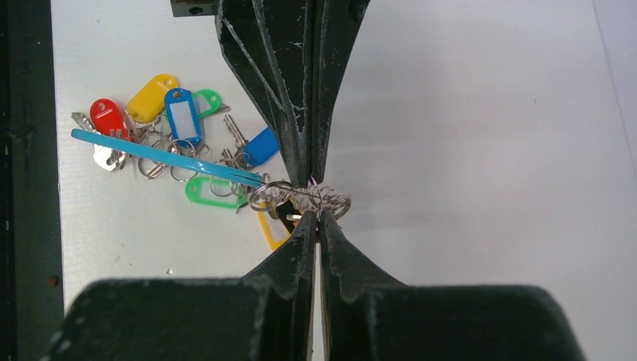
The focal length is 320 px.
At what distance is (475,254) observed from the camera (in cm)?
35.5

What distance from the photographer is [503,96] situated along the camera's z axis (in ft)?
1.34

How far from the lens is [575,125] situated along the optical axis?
0.44 metres

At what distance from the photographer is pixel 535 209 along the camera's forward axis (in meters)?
0.39

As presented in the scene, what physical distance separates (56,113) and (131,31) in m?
0.09

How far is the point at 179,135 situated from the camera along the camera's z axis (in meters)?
0.27

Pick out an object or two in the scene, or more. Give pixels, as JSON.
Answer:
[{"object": "silvery coil", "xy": [300, 197]}, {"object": "keyring", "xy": [182, 144]}]

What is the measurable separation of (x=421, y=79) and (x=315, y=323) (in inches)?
13.79

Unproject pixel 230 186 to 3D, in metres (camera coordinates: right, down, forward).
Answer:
(-0.079, 0.005, 0.280)

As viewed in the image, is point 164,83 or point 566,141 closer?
point 164,83

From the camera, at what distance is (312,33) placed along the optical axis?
0.12 meters

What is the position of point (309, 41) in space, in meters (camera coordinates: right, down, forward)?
(-0.004, -0.050, 0.116)

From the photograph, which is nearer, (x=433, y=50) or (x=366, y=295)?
(x=366, y=295)

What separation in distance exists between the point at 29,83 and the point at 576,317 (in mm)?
606

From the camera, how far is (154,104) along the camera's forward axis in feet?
0.88

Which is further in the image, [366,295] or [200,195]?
[200,195]

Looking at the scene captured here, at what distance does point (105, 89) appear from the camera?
10.28 inches

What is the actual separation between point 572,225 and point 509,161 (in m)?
0.12
